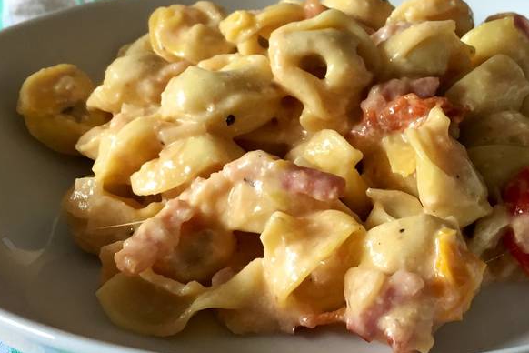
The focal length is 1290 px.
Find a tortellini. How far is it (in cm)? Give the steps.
Position in the image: (324, 65)
Edges: (319, 15), (328, 126)
Span in the image = √((328 - 319)² + (126 - 15)²) = 111 px
Physical span ≈ 2.9 cm
Distance = focal length · physical span / span in the image = 1290 · 2.9 / 111 = 33.7 cm
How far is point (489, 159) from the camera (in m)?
0.324
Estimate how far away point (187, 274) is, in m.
0.310
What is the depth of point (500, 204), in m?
0.318
